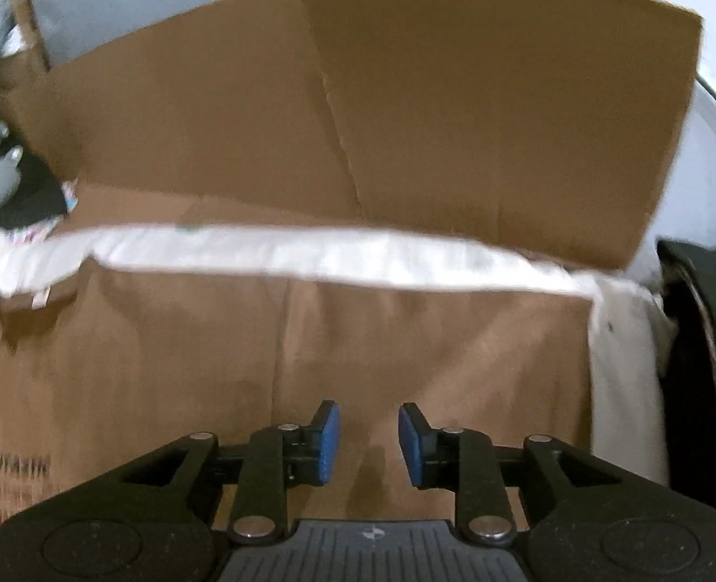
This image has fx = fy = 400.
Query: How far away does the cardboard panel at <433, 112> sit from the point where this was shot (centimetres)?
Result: Approx. 23 centimeters.
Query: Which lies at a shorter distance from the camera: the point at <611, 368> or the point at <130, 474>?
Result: The point at <130, 474>.
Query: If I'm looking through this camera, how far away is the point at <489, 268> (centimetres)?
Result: Approx. 25 centimeters.
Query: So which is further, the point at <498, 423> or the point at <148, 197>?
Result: The point at <148, 197>.
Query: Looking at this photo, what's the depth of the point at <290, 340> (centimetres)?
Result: Approx. 24 centimeters.
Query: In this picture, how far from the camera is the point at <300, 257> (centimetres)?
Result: Approx. 29 centimeters.
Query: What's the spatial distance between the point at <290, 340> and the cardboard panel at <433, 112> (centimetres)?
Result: Approx. 17 centimeters.
